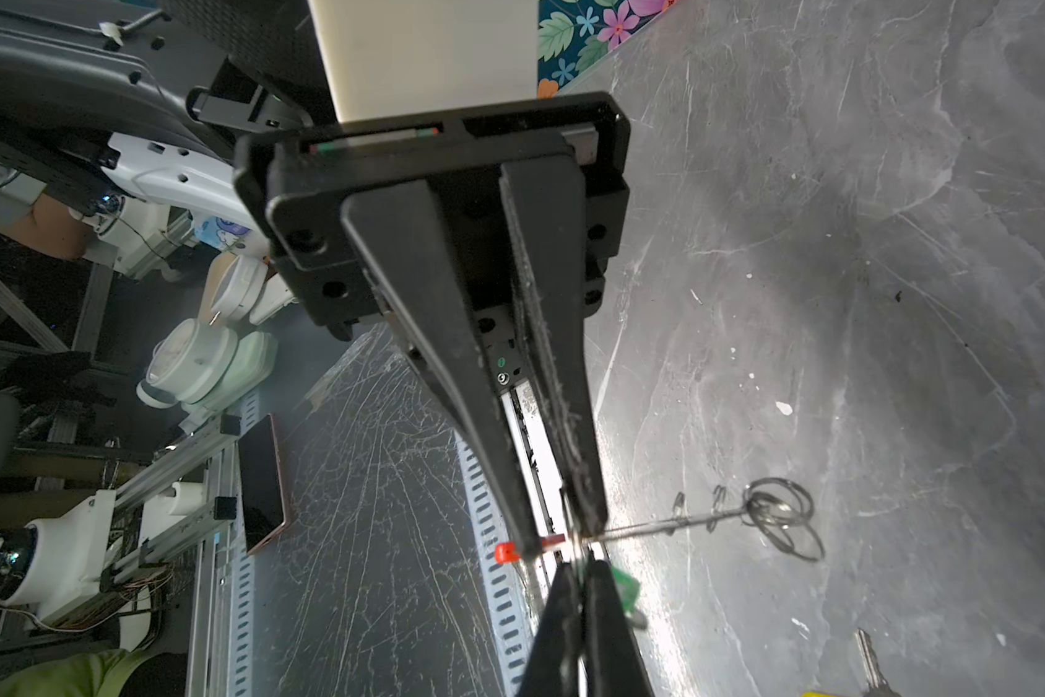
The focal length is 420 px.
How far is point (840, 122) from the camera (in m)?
0.403
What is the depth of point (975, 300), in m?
0.317
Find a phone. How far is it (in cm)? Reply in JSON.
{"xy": [265, 494], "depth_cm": 55.7}
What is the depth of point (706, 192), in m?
0.439
